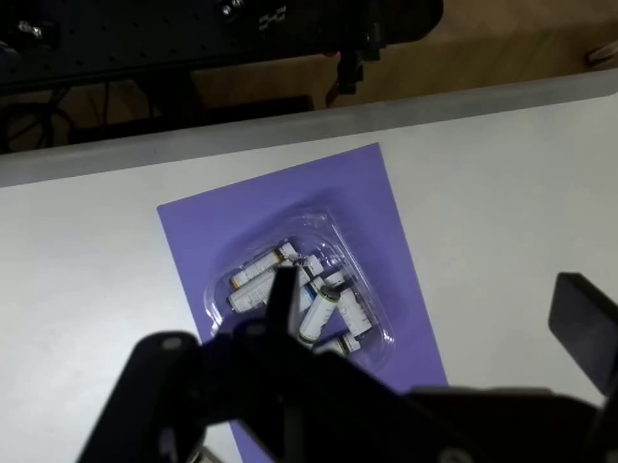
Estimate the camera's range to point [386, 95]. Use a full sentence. Point [386, 95] has a depth from the camera of 139 cm.
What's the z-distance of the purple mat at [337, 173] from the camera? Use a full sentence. The depth of the purple mat at [337, 173] is 55 cm.
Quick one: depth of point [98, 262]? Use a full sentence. The distance from the camera to point [98, 262] is 52 cm.
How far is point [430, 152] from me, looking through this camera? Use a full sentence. Point [430, 152] has a depth from the camera of 56 cm.
